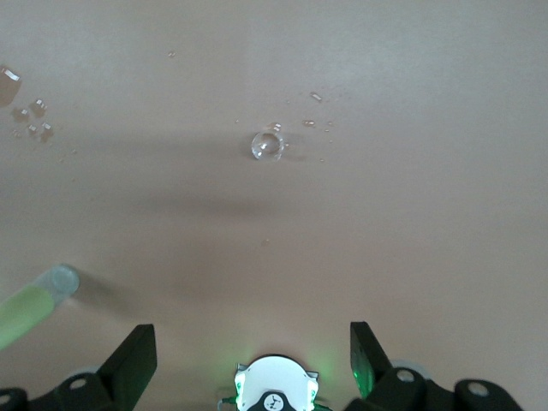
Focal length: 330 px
**Question:** Quick sanity check: the spot at pixel 397,157 more than 30 centimetres out from the camera?
[A] Yes
[B] No
**Answer:** A

**Question:** How far does the camera sit from the spot at pixel 57,39?
[A] 91.1 centimetres
[B] 56.7 centimetres
[C] 35.3 centimetres
[D] 22.0 centimetres
**Answer:** B

**Question:** Tell me the distance between the camera and the spot at pixel 93,79.
[A] 58.3 centimetres
[B] 88.5 centimetres
**Answer:** A

**Question:** i need the depth for the spot at pixel 74,337
[A] 48.4 centimetres
[B] 77.2 centimetres
[C] 19.0 centimetres
[D] 30.3 centimetres
**Answer:** B

**Question:** distance from camera to the spot at pixel 99,72?
[A] 57.9 centimetres
[B] 84.7 centimetres
**Answer:** A

**Question:** What's the range from the camera to the spot at pixel 313,69?
[A] 35.3 centimetres
[B] 55.4 centimetres
**Answer:** B

